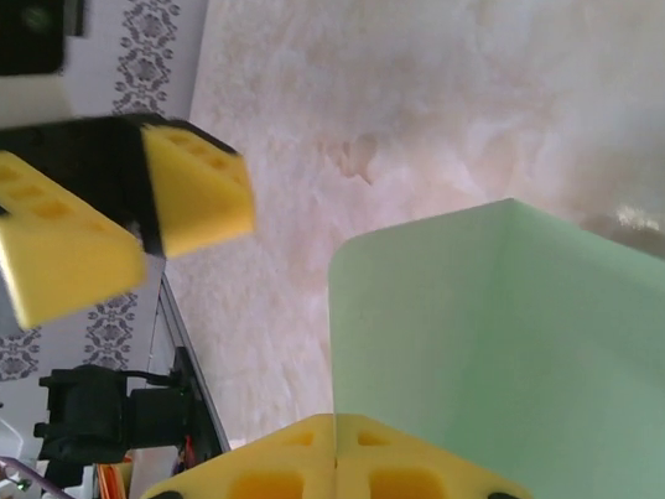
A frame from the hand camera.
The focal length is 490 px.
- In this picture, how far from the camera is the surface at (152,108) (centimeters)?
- 67.8 centimeters.
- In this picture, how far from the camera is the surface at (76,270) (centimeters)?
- 12.6 centimeters.
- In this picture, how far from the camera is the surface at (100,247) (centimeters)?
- 12.8 centimeters.
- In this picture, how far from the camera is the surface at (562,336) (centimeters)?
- 15.2 centimeters.
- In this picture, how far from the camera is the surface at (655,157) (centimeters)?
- 13.4 centimeters.
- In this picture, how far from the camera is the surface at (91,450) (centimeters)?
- 44.9 centimeters.
